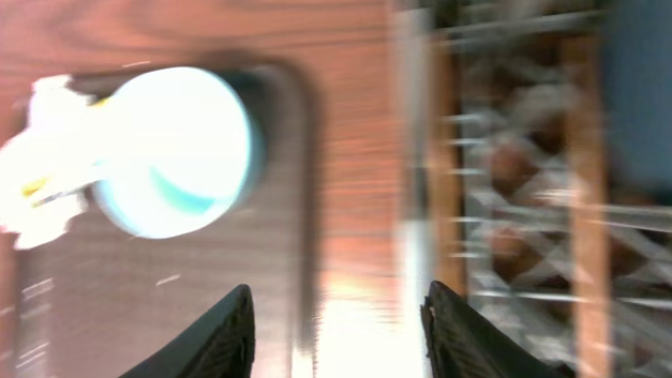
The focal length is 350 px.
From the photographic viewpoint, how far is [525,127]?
0.225m

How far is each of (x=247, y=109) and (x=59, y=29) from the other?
237mm

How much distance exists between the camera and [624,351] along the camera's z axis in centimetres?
20.3

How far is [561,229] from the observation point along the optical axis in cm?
22.3

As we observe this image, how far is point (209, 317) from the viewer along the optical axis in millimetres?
72

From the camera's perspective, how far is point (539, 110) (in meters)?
0.225

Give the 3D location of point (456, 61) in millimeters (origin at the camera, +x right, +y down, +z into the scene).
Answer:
(83, -88, 239)

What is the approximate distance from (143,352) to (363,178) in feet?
0.821

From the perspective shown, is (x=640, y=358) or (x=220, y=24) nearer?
(x=640, y=358)

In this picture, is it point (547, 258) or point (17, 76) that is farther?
point (17, 76)

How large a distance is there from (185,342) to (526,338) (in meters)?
0.222

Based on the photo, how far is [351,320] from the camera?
0.261 m

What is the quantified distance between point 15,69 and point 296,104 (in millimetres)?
325

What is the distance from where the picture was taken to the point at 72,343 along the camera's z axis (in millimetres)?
327

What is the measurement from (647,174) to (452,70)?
0.417ft

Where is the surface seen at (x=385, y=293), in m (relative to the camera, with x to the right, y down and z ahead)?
(0.036, 0.077, 0.255)

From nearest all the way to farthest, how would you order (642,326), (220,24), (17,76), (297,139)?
(642,326), (297,139), (220,24), (17,76)

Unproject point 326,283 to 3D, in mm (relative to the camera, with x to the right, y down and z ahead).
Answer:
(-7, 72, 266)

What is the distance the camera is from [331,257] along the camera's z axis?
26.6 cm

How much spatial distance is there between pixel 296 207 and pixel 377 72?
0.120 m

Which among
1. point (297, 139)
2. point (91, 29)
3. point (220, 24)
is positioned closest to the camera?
point (297, 139)

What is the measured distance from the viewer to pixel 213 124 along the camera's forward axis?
0.283 m

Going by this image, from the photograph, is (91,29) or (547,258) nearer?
(547,258)
